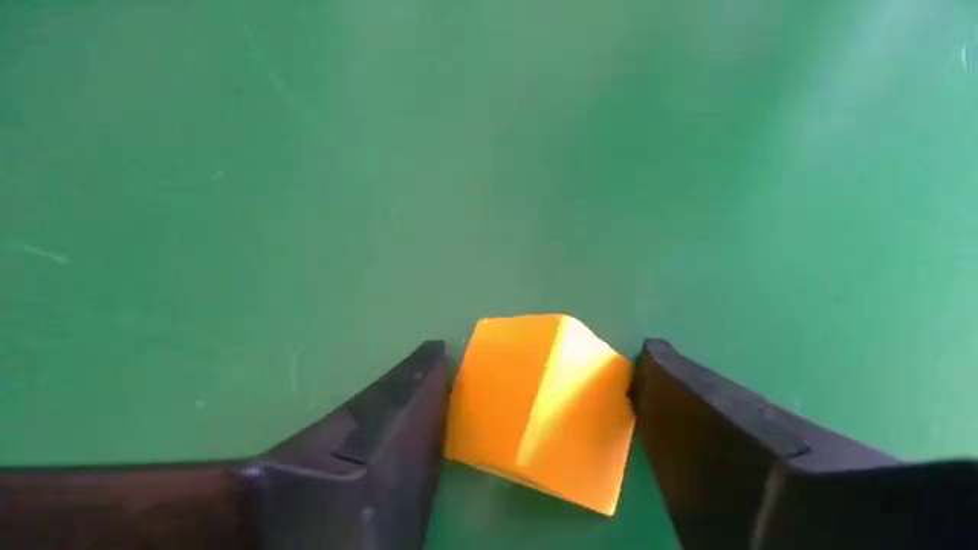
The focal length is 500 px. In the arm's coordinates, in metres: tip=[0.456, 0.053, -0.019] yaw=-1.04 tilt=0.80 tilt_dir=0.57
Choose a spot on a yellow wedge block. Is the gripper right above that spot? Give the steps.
Yellow wedge block: at (543, 411)
Going straight down, the gripper lands at: (546, 361)
Gap right in the picture ~ -0.002 m
Gap up in the picture ~ -0.013 m
Picture right, in the arm's axes = (cos(yaw), sin(yaw)) = (cos(-1.04), sin(-1.04)) = (0.506, -0.862)
Picture up, in the arm's axes = (-sin(yaw), cos(yaw)) = (0.862, 0.506)
Move = gap right * picture right + gap up * picture up = -0.002 * (0.506, -0.862) + (-0.013) * (0.862, 0.506) = (-0.012, -0.005) m
New position = tip + move = (0.456, 0.053) + (-0.012, -0.005) = (0.444, 0.048) m
Length of the move = sqrt((-0.012)**2 + (-0.005)**2) = 0.013 m
Lined up (within 0.02 m)? 0.013 < 0.02, so yes
